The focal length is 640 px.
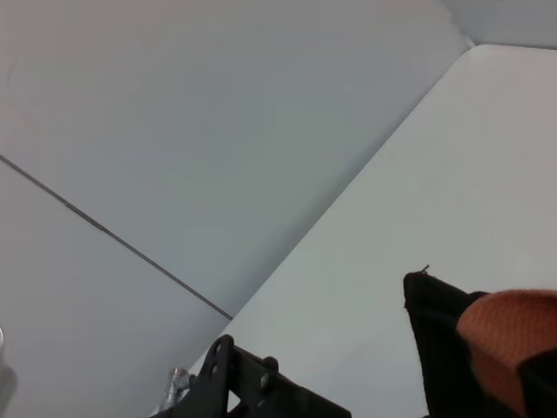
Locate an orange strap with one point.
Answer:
[531,332]

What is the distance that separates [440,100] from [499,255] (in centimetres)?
24.6

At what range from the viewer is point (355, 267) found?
597 mm

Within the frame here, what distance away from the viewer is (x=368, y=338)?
0.527 metres

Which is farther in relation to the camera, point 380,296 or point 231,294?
point 231,294

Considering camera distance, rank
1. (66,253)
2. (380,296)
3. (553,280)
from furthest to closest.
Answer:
1. (66,253)
2. (380,296)
3. (553,280)

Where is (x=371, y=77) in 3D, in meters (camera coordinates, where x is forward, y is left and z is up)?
(0.690, -0.100, 0.141)

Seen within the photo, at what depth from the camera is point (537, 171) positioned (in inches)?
20.27

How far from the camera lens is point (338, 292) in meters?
0.592

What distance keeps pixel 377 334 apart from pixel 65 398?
36.8 cm

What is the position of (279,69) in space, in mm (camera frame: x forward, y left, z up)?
(650, -1, 141)

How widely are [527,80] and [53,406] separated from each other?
58.4cm

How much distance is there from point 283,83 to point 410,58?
14.8 centimetres

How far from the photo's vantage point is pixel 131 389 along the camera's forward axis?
2.357 feet

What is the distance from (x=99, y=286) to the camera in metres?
0.664

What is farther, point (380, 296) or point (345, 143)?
point (345, 143)

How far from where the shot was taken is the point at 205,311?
717 millimetres

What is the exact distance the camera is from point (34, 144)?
1.950ft
